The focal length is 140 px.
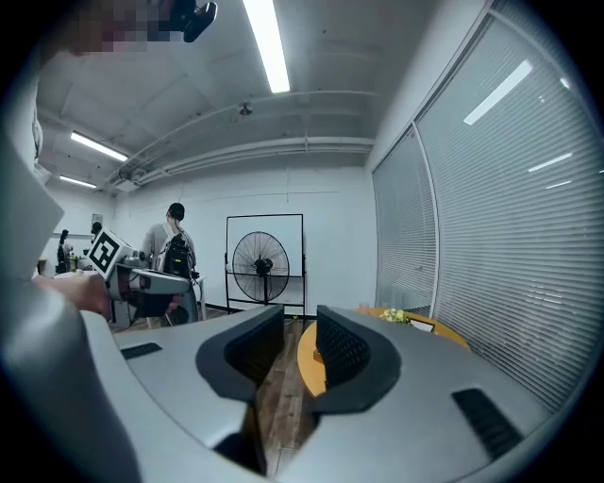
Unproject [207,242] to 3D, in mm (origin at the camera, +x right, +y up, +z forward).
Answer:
(-1919, -91, 2601)

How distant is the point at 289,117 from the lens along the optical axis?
7.090 ft

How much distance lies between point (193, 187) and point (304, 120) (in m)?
2.78

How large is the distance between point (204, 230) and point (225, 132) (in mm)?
2101

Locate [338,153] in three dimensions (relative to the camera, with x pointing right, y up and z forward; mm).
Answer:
(719, 1668, 2510)

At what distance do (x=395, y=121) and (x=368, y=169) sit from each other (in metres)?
1.04

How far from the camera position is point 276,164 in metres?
2.58

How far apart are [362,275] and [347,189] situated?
1544 mm

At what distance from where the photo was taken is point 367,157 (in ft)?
7.24

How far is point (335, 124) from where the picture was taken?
7.451 feet

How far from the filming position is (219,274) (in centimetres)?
254.9

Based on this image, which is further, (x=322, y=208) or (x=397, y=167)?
(x=322, y=208)

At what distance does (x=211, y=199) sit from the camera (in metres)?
2.66

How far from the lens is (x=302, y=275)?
6.932 ft

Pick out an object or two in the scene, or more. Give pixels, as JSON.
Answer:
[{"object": "person", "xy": [176, 212]}]

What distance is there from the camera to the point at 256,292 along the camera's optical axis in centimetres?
202.3

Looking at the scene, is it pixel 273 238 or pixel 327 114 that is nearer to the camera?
pixel 273 238

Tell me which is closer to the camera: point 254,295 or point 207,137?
point 254,295
